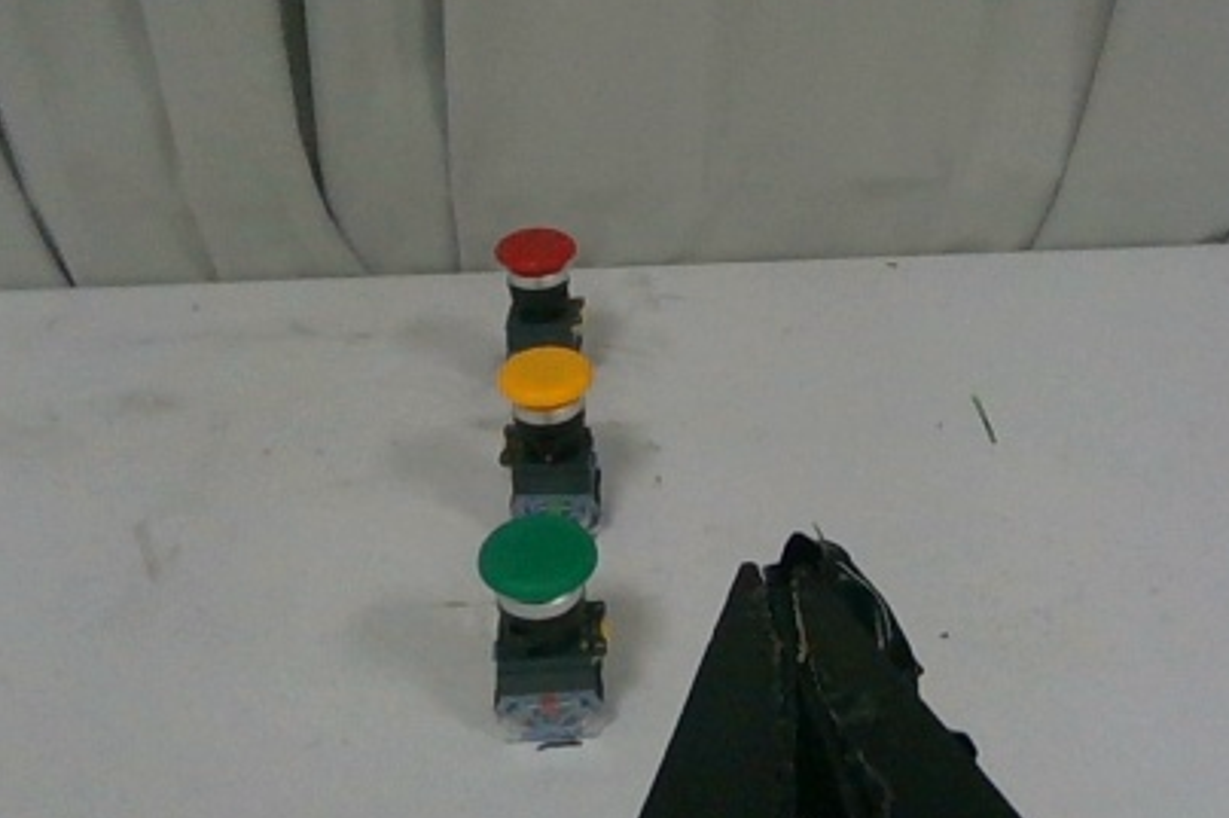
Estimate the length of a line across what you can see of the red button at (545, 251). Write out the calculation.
Real size: about 3.7 cm
Endpoints: (495, 251), (574, 251)
Size in the image = 574 - 495 = 79 px
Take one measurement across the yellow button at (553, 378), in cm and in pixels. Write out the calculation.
Real size: about 3.6 cm
Endpoints: (498, 378), (590, 378)
Size in the image = 590 - 498 = 92 px
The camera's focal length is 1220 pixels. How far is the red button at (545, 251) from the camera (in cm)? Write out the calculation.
Distance from the camera = focal length * real size / size in the image = 1220 * 3.7 / 79 = 57.1 cm
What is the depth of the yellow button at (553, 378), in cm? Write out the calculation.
Distance from the camera = focal length * real size / size in the image = 1220 * 3.6 / 92 = 47.7 cm
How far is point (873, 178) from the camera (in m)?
0.668
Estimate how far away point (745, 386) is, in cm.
59.7
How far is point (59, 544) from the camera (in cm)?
51.0
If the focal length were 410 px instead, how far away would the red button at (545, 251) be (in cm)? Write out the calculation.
Distance from the camera = focal length * real size / size in the image = 410 * 3.7 / 79 = 19.2 cm
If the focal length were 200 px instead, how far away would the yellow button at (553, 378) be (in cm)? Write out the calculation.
Distance from the camera = focal length * real size / size in the image = 200 * 3.6 / 92 = 7.8 cm
